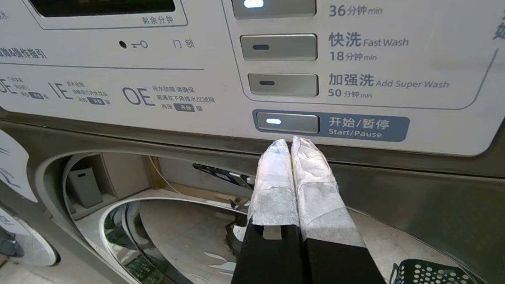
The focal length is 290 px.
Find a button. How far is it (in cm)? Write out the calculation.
Position in the image: (292, 46)
Opposite edges: (241, 47), (316, 47)
Span in pixels = 316 - 241 = 75 px
Real span ≈ 2.9 cm
Distance from the camera = focal length · real span / span in pixels = 290 · 2.9 / 75 = 11.2 cm
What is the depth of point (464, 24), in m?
0.091
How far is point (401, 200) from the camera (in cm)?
15.7
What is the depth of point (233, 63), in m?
0.123
